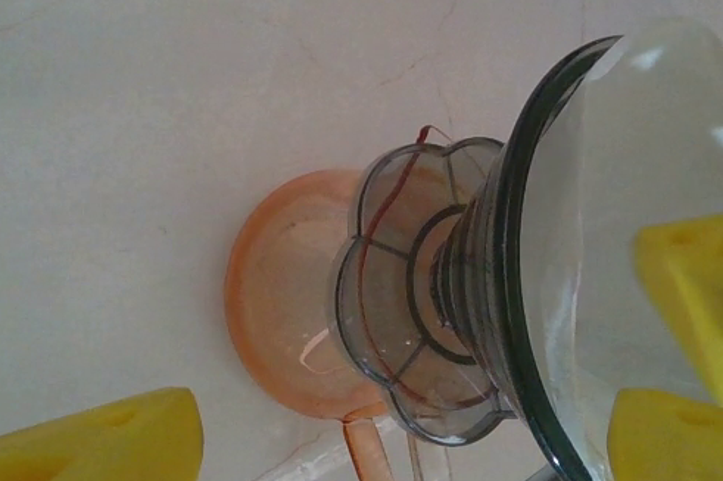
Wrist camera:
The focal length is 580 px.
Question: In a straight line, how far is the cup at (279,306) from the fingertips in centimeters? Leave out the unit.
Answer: 15.6

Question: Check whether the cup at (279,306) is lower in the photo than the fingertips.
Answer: no

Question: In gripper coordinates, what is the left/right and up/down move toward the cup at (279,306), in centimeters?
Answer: left by 5.1, down by 7.2

